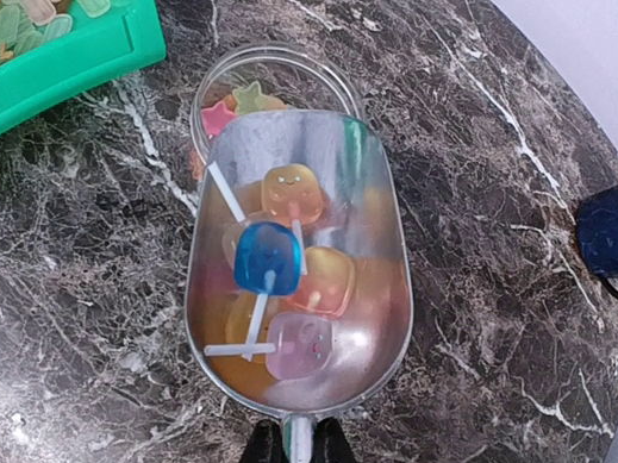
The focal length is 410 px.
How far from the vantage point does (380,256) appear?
10.8 cm

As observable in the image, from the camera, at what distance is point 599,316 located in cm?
32.5

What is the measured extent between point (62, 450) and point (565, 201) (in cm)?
43.1

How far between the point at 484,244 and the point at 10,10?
350 mm

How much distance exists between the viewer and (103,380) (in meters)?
0.184

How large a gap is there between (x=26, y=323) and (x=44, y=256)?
0.122 ft

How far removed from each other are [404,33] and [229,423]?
0.309m

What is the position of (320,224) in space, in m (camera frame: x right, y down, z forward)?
(0.003, -0.002, 0.114)

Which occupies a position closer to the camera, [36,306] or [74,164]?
[36,306]

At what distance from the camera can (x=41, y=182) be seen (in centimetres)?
19.1

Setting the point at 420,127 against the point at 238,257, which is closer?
the point at 238,257

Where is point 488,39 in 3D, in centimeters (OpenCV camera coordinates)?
(17.7, -18.6, 34.2)

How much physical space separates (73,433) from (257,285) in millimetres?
160

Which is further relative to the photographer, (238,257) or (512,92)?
(512,92)

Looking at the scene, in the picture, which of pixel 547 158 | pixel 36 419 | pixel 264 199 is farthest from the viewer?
pixel 547 158

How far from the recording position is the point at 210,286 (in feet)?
0.327

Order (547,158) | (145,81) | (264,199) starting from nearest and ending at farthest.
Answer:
(264,199)
(145,81)
(547,158)

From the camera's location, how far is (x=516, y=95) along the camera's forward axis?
1.104 ft

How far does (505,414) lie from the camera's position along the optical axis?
264mm

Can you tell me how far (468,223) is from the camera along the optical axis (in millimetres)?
282

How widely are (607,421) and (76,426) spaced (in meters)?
0.459

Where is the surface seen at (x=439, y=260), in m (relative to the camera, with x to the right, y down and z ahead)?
(0.089, 0.019, 0.267)

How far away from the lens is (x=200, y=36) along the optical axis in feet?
0.790
